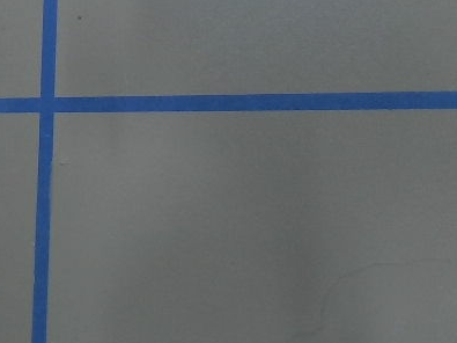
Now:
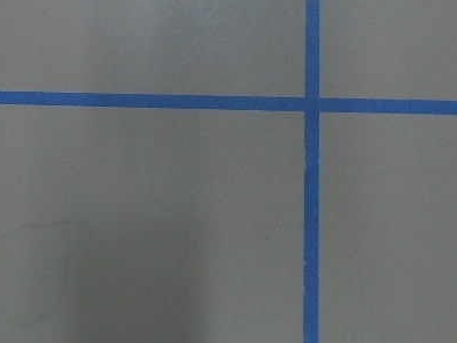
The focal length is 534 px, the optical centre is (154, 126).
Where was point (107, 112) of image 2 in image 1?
out of view
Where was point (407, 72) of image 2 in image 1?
out of view
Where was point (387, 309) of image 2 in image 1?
out of view
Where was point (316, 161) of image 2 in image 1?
out of view
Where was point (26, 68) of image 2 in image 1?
[351, 63]
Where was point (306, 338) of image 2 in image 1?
out of view
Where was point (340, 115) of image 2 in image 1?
out of view
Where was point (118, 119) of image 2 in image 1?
out of view
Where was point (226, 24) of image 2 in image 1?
out of view
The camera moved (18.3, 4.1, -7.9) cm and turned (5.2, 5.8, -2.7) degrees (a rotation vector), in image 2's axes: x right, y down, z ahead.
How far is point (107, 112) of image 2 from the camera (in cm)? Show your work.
In image 1: out of view, so can't triangulate
Depth by eye ≈ 39.5 cm
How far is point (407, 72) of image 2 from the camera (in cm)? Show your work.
In image 1: out of view, so can't triangulate
Depth by eye ≈ 37.8 cm
